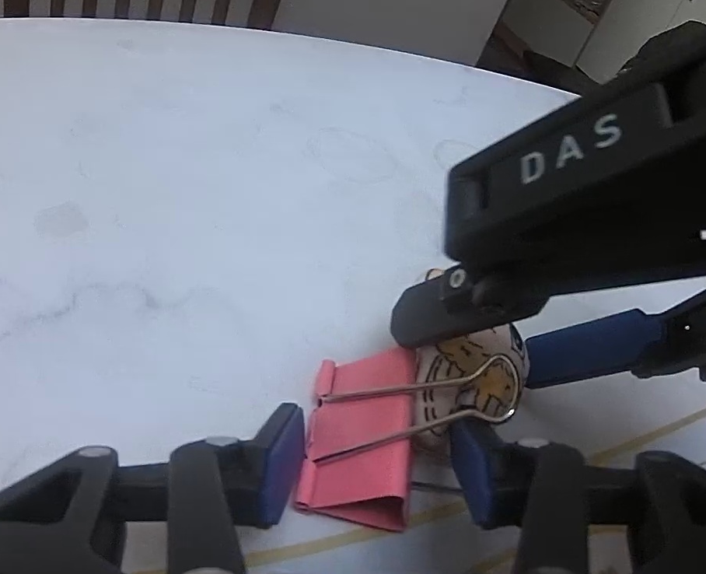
Q1. How far off is the pink binder clip at pixel (361, 442) from whoever took this picture? No need to be exact.
A1. 15 centimeters

Q2. Depth-wise, the spot at pixel (8, 518) or the white marbled tabletop at pixel (82, 234): which comes first?
A2. the spot at pixel (8, 518)

Q3. Which is nearer to the camera, would you say: the spot at pixel (377, 253) or the spot at pixel (560, 263)?
A3. the spot at pixel (560, 263)

Q4. Is it the spot at pixel (374, 333) or the spot at pixel (435, 203) that's farther from the camera?
A4. the spot at pixel (435, 203)

Q5. Depth reading at the spot at pixel (534, 91)? No need to be exact.
A5. 42 centimeters

